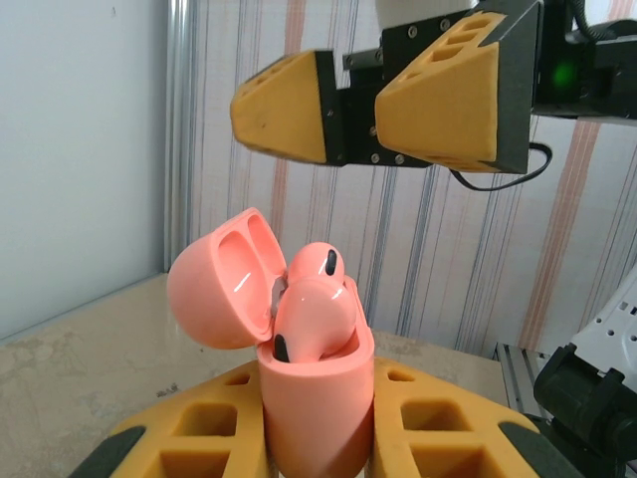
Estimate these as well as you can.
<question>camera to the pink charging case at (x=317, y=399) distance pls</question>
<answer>0.063 m.</answer>
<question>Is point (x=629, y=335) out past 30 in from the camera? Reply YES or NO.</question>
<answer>NO</answer>
